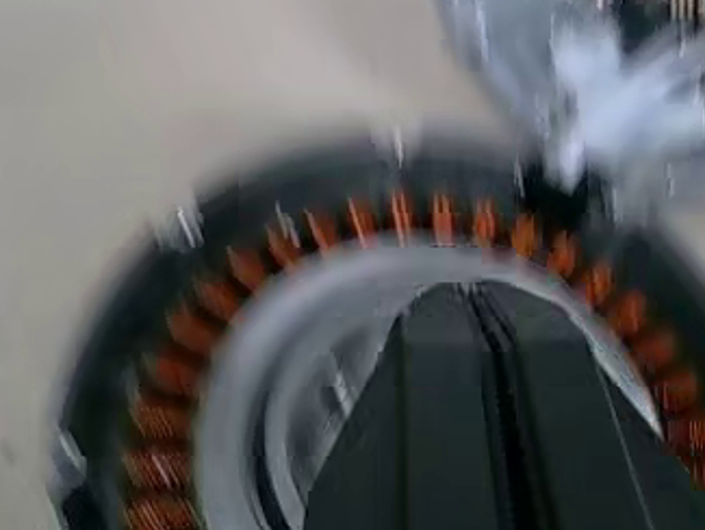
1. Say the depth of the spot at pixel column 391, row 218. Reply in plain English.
Looking through the camera, the spot at pixel column 391, row 218 is about 128 mm away.
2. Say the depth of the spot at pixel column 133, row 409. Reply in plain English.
Looking through the camera, the spot at pixel column 133, row 409 is about 107 mm away.
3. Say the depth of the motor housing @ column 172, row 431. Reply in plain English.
Looking through the camera, the motor housing @ column 172, row 431 is about 107 mm away.
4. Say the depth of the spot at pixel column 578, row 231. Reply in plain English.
Looking through the camera, the spot at pixel column 578, row 231 is about 129 mm away.
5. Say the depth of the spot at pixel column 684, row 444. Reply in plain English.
Looking through the camera, the spot at pixel column 684, row 444 is about 114 mm away.
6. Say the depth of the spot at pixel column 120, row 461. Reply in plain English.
Looking through the camera, the spot at pixel column 120, row 461 is about 104 mm away.
